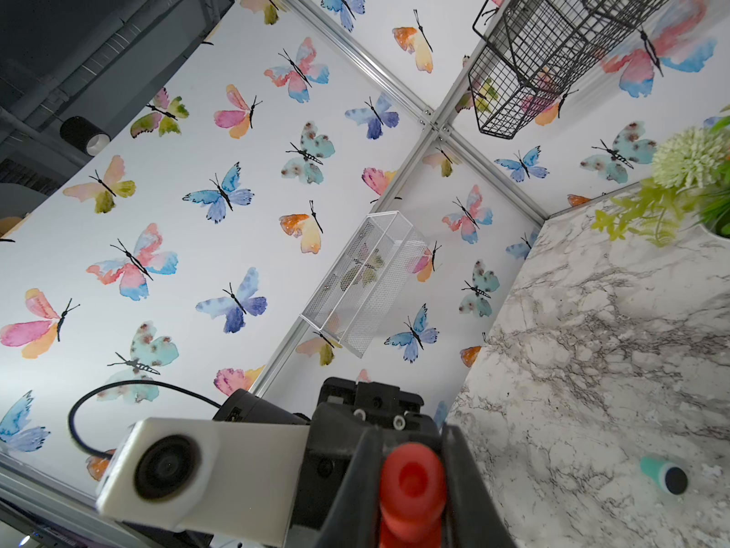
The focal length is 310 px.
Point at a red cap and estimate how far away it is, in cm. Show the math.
Location: (412, 476)
Opposite edges: (380, 492), (445, 492)
Span in pixels = 445 - 380 = 65 px
Actual span ≈ 1.5 cm
Depth = focal length · actual span / span in pixels = 310 · 1.5 / 65 = 7.2 cm
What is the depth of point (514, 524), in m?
0.421
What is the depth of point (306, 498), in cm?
12.5
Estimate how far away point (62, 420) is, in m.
0.555
